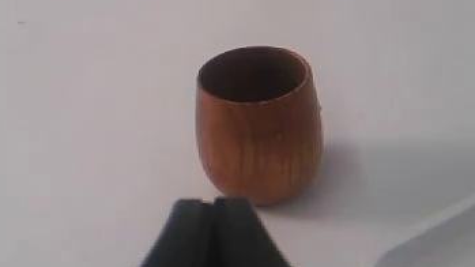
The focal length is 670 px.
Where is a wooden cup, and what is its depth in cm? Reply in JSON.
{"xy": [259, 120], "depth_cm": 36.0}
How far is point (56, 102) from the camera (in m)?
0.548
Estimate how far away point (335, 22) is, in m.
0.621
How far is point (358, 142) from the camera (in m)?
0.450
